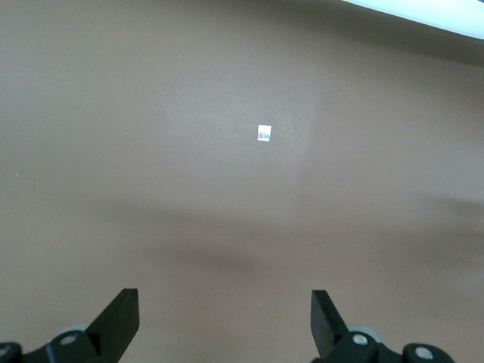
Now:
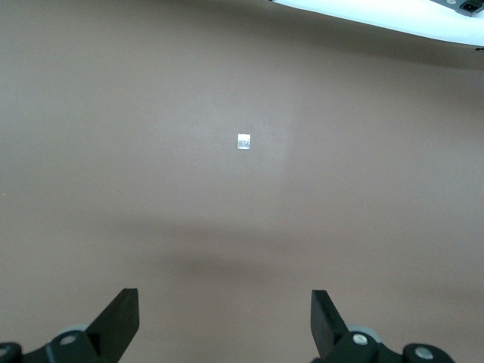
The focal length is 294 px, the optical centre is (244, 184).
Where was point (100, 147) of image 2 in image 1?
[116, 131]
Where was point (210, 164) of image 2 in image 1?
[228, 155]
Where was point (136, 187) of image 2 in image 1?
[151, 174]
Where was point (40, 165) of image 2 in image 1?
[53, 147]
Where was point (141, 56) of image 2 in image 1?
[162, 38]
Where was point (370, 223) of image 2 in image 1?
[387, 222]
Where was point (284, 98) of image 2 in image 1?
[308, 90]
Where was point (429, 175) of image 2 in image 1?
[450, 177]
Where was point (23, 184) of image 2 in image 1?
[35, 166]
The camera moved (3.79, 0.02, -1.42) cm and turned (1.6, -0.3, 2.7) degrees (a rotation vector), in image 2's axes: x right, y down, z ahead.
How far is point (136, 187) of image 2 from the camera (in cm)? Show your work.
In image 1: (151, 174)
Lens distortion: small
Without the rotation = (151, 174) rotated by (-1.6, 0.3, -2.7) degrees = (153, 187)
Parallax in x = 153 − 136 = 17 px
Pixels from centre = 153 − 244 = -91 px
Depth = (focal length × move right − pixels from centre × move ahead) ÷ parallax = (294 × 3.79 − (-91) × (-1.42)) ÷ 17 = (1114.26 − 129.22) ÷ 17 = 985.04 ÷ 17 = 57.9 cm
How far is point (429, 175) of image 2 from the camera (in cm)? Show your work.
In image 1: (450, 177)
Lens distortion: small
Without the rotation = (450, 177) rotated by (-1.6, 0.3, -2.7) degrees = (452, 175)
Parallax in x = 452 − 429 = 23 px
Pixels from centre = 452 − 244 = 208 px
Depth = (focal length × move right − pixels from centre × move ahead) ÷ parallax = (294 × 3.79 − 208 × (-1.42)) ÷ 23 = (1114.26 − (-295.36)) ÷ 23 = 1409.62 ÷ 23 = 61.3 cm
